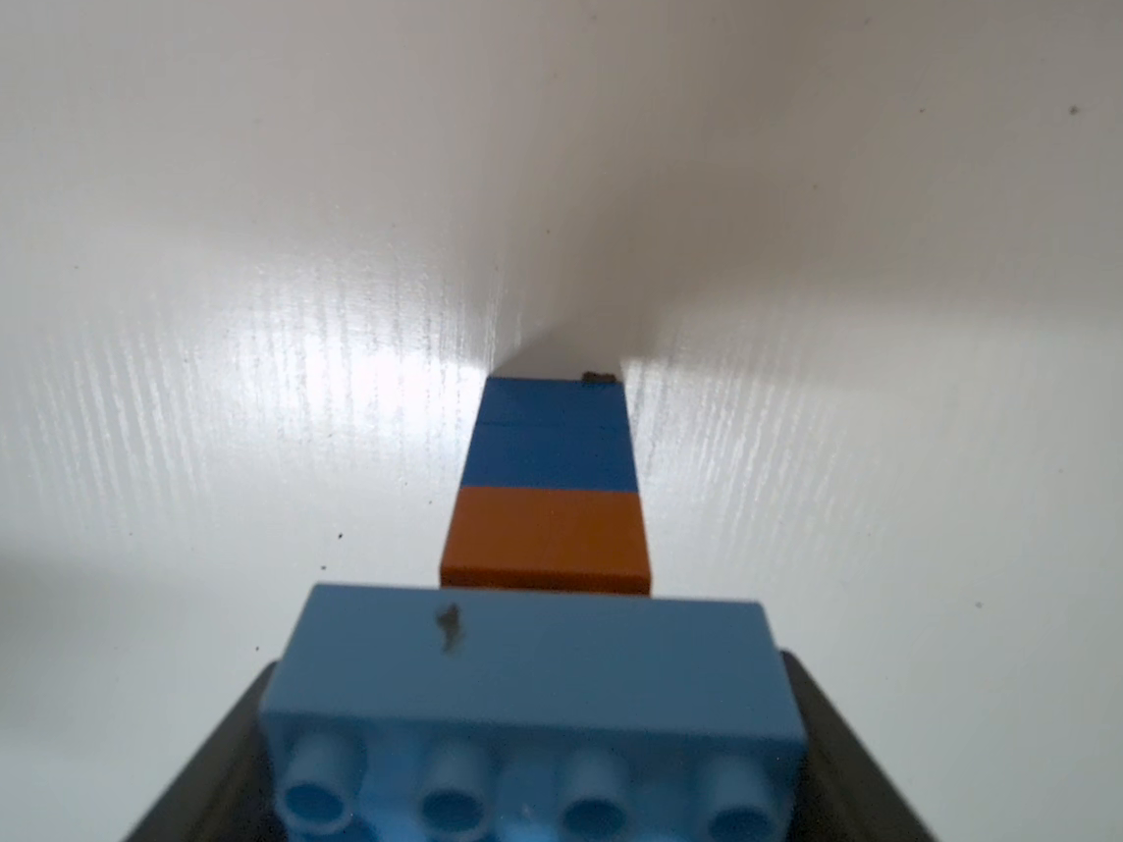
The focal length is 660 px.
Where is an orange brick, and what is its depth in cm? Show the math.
Pixel: (564, 542)
Edge pixels: (448, 535), (645, 543)
Apparent size = √((645 - 448)² + (543 - 535)²) = 197 px
Real size ≈ 3.0 cm
Distance from the camera = focal length · real size / apparent size = 660 · 3.0 / 197 = 10.1 cm
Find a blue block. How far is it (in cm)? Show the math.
Pixel: (545, 742)
Edge pixels: (269, 749), (799, 766)
Apparent size = √((799 - 269)² + (766 - 749)²) = 530 px
Real size ≈ 5.9 cm
Distance from the camera = focal length · real size / apparent size = 660 · 5.9 / 530 = 7.3 cm
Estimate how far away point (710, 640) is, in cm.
8.1
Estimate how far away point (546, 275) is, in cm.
14.3
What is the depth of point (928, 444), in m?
0.152
